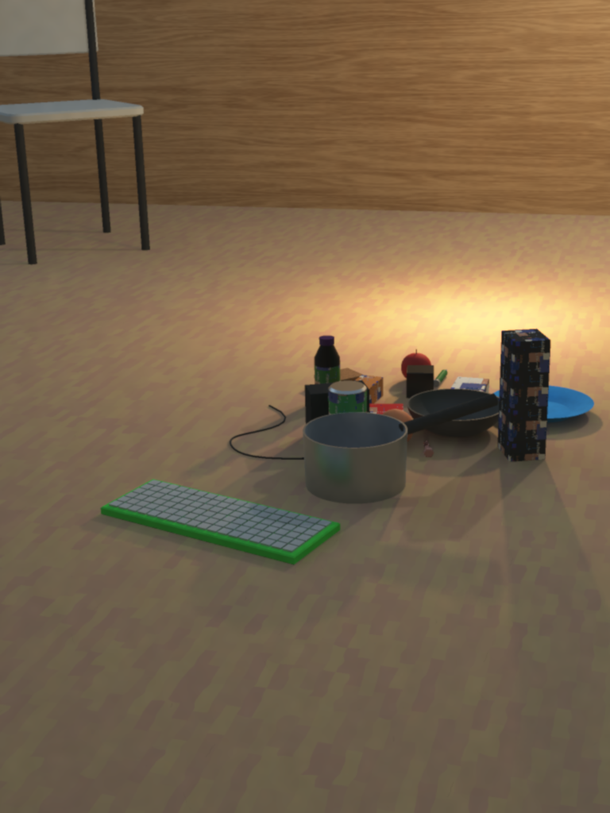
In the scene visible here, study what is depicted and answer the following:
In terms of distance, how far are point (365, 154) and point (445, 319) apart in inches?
66.02

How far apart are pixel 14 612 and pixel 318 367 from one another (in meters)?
0.906

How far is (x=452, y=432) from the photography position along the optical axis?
2.051m

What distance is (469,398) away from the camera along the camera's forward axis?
2.188 m

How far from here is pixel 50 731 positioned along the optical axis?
4.148 ft

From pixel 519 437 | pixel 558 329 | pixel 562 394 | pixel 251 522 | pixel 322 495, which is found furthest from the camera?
pixel 558 329

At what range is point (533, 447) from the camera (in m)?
1.968

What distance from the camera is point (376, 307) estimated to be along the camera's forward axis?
3000mm

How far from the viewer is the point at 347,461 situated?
5.900ft

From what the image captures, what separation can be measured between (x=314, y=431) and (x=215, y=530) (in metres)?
0.302

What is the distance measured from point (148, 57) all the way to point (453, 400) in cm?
280.6

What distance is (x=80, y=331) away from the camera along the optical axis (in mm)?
2846

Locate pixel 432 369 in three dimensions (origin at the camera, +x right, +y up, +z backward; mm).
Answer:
(255, 74, -2302)

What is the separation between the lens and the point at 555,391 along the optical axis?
2270mm

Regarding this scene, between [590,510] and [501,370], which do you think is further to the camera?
[501,370]

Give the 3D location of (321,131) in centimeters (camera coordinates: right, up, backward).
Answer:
(6.2, 104.9, -439.0)

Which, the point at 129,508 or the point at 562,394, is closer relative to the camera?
the point at 129,508
